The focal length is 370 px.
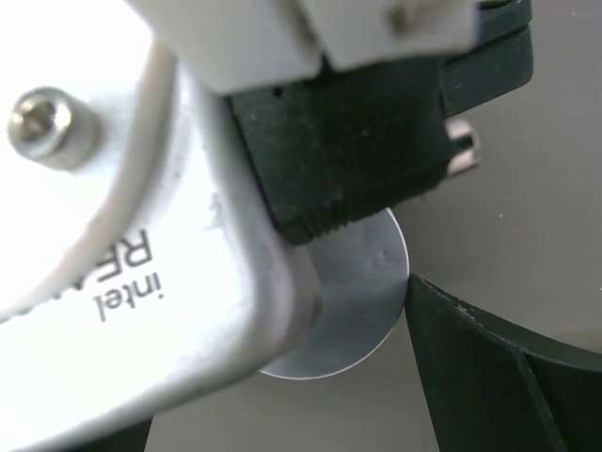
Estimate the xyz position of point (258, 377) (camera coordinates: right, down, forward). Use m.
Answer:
(-0.024, 0.084, 0.210)

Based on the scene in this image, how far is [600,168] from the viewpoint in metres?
0.189

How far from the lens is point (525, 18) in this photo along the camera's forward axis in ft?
0.255

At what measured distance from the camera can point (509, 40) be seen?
0.257 feet

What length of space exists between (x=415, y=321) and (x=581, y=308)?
0.412 ft

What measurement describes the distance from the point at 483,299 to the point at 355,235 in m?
0.108

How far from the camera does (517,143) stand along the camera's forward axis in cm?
19.0

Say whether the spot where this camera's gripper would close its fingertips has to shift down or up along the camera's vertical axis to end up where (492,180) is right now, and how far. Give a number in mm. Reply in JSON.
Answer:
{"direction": "up", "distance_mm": 46}

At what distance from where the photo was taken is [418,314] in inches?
5.13

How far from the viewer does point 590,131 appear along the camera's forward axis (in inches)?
7.37

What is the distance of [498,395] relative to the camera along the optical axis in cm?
7.9

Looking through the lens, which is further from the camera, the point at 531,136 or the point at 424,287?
the point at 531,136

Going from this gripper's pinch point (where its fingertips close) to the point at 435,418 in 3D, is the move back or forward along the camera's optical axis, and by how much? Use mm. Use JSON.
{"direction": "back", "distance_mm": 34}

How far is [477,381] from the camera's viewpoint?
88 millimetres

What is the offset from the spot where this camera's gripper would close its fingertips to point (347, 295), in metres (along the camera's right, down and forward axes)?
(0.021, 0.004, -0.014)

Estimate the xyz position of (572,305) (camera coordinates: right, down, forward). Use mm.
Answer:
(146, 41, 195)

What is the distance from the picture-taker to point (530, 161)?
0.190 metres

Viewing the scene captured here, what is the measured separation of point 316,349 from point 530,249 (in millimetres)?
133

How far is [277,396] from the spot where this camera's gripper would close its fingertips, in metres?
0.098

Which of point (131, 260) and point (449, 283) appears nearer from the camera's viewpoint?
point (131, 260)

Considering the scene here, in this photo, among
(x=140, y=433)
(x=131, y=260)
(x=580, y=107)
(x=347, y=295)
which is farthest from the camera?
(x=580, y=107)

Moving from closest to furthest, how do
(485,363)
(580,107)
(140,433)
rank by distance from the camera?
(485,363)
(140,433)
(580,107)

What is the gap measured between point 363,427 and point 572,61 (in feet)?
0.735

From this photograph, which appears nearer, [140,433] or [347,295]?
[140,433]

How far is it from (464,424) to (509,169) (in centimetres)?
14.3

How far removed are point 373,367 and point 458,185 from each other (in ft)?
0.358

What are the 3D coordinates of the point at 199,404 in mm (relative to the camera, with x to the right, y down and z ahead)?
(-59, 102, 213)
